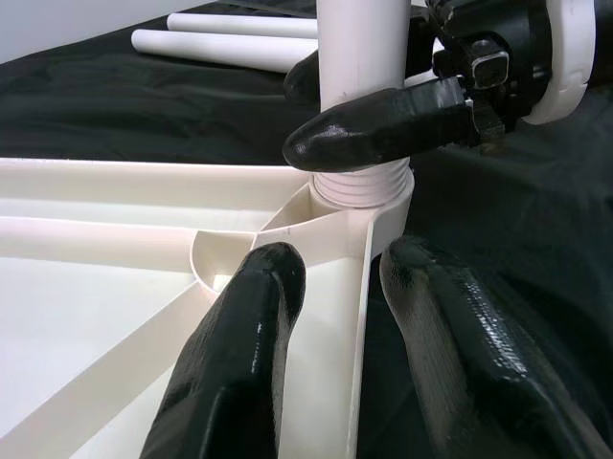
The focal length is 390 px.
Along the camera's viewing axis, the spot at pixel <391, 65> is 5.6 inches out.
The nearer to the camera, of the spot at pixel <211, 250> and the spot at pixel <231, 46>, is the spot at pixel <211, 250>.
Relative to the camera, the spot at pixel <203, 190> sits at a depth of 8.4 inches.
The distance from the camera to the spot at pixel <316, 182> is 7.3 inches.
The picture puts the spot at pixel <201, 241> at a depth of 7.4 inches.
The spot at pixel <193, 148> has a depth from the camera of 10.6 inches.
